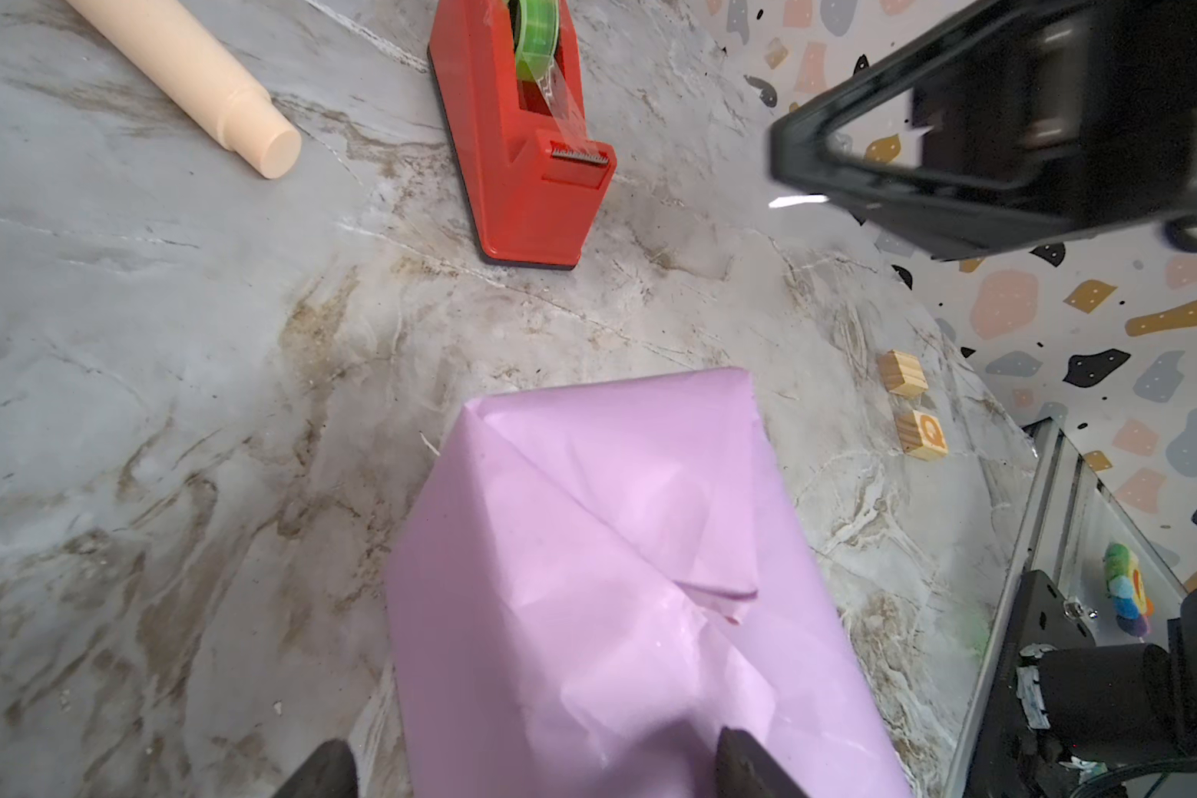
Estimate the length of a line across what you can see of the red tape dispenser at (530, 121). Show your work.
True size ~ 7.3 cm
Opposite edges: (453, 142), (581, 108)
Apparent size = sqrt((581 - 453)**2 + (142 - 108)**2) = 132 px
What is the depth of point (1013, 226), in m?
0.15
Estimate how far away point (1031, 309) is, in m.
0.50
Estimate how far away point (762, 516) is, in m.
0.11
